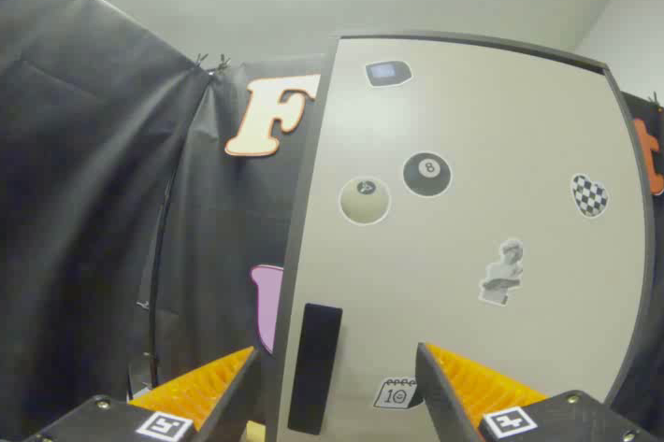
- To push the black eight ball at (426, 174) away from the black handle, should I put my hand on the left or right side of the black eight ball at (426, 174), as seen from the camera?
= left
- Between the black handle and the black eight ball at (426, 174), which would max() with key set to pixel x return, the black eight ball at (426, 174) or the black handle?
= the black eight ball
